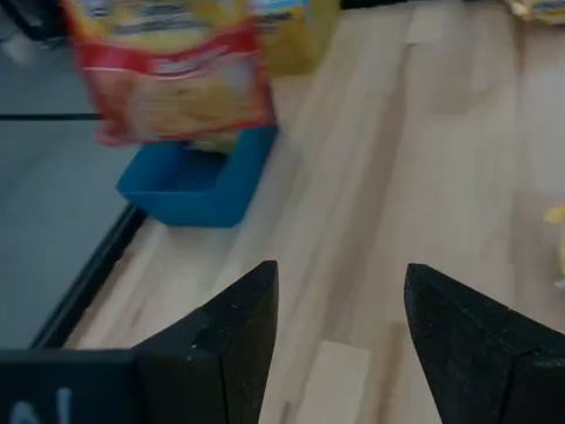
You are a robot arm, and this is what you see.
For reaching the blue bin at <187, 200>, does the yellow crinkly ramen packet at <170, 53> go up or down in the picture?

down

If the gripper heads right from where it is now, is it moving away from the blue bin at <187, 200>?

yes

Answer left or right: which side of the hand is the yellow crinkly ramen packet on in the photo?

left

